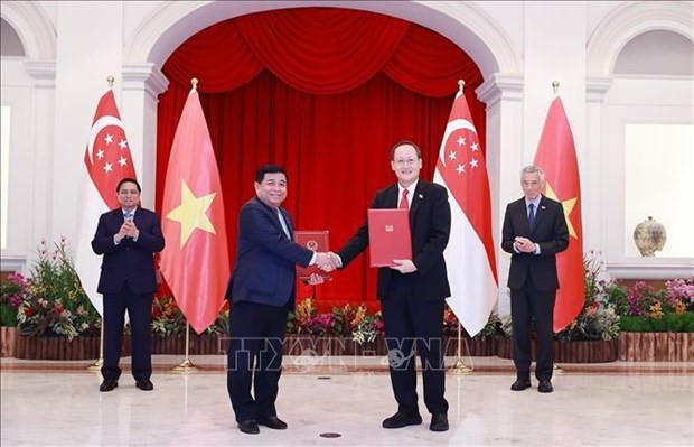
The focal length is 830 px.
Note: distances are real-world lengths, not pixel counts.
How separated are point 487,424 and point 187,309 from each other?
270cm

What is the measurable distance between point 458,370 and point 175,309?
102 inches

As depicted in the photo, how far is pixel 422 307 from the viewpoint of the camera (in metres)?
4.15

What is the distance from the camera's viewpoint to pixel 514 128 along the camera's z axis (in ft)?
25.1

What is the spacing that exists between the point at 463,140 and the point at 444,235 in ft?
8.42

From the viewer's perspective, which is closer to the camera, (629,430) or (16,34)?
(629,430)

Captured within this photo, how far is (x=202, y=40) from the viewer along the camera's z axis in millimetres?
8461

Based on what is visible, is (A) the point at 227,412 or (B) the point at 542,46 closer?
(A) the point at 227,412

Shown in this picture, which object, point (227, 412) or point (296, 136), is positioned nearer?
point (227, 412)

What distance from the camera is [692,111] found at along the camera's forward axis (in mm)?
8391

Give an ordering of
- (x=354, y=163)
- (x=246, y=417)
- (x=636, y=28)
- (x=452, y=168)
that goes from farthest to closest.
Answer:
1. (x=354, y=163)
2. (x=636, y=28)
3. (x=452, y=168)
4. (x=246, y=417)

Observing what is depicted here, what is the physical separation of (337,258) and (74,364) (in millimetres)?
3181

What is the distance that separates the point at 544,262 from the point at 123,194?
108 inches

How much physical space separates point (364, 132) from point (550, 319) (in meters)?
4.30

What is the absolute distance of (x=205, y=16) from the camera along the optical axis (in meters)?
7.72

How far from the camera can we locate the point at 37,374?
591cm

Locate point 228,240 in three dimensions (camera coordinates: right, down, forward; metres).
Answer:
(-1.30, 0.18, 9.13)

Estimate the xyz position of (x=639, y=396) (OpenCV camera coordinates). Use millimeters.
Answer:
(1886, 1111, 5348)

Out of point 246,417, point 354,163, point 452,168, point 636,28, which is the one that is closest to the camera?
point 246,417

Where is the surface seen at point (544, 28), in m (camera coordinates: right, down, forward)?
(1.82, -1.79, 7.64)

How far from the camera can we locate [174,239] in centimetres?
624

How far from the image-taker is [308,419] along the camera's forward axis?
4453 millimetres

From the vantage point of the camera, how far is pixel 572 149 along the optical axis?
6.75 m
